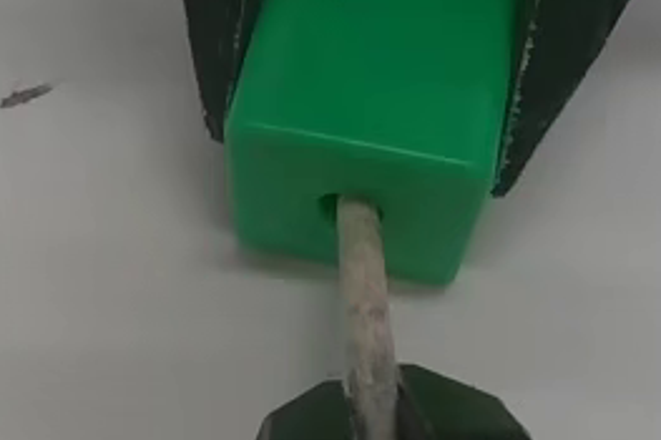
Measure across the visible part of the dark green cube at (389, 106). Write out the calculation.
Actual size ≈ 2.9 cm
Opposite edges: (239, 82), (500, 125)
Size in pixels = sqrt((500 - 239)^2 + (125 - 82)^2) = 265 px
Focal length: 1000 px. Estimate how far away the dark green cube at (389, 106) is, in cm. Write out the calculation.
Distance = focal length * actual size / size in pixels = 1000 * 2.9 / 265 = 10.9 cm
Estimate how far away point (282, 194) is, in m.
0.115
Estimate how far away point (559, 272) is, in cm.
13.0
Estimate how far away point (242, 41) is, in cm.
11.3
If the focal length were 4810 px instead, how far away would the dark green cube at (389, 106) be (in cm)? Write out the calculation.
Distance = focal length * actual size / size in pixels = 4810 * 2.9 / 265 = 52.6 cm
